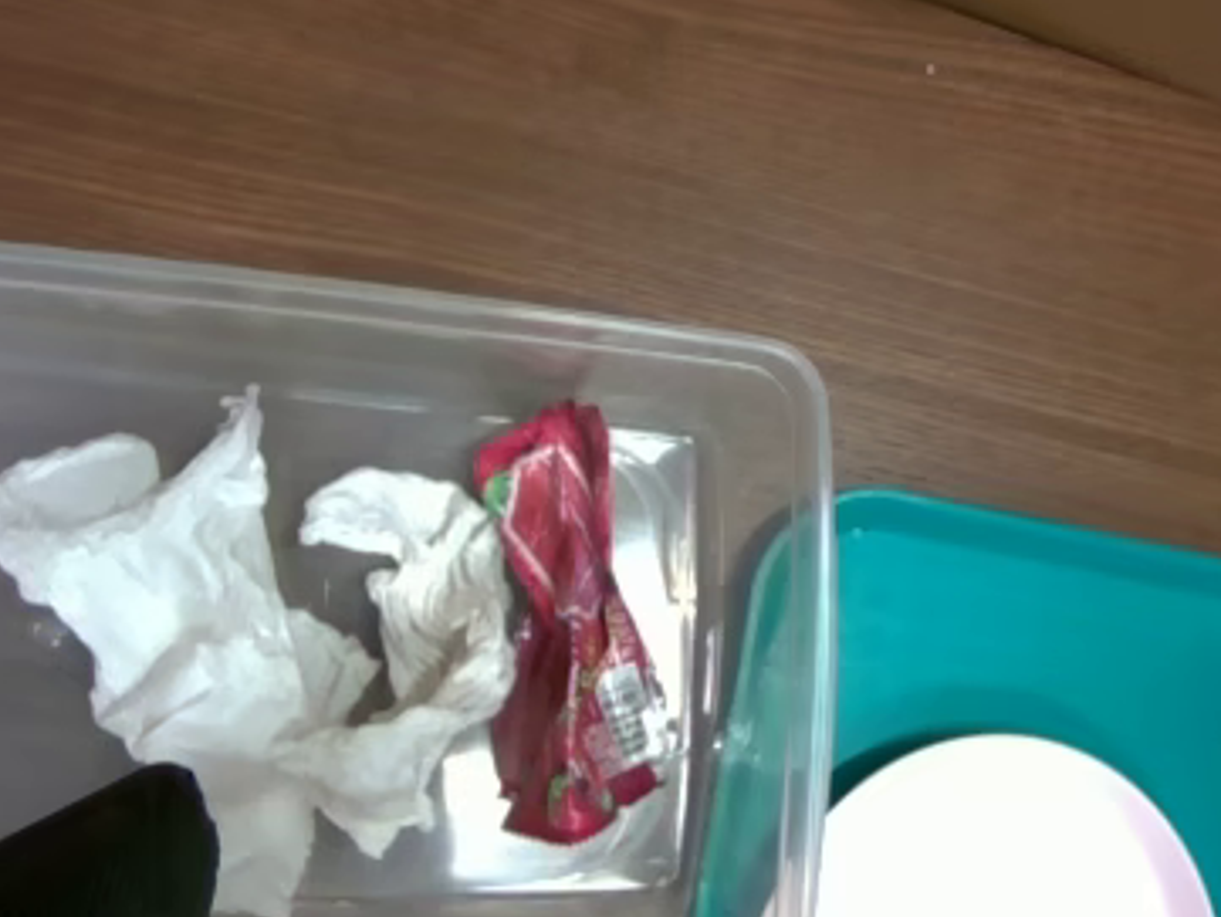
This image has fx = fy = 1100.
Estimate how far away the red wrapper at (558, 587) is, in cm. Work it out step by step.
True size ≈ 13.1 cm
Edge pixels: (534, 418), (594, 834)
Size in the image = √((594 - 534)² + (834 - 418)²) = 420 px
Depth = focal length · true size / size in the image = 1100 · 13.1 / 420 = 34.3 cm
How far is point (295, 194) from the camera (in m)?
0.386
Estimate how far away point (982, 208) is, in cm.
46.3
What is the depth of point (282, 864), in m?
0.326
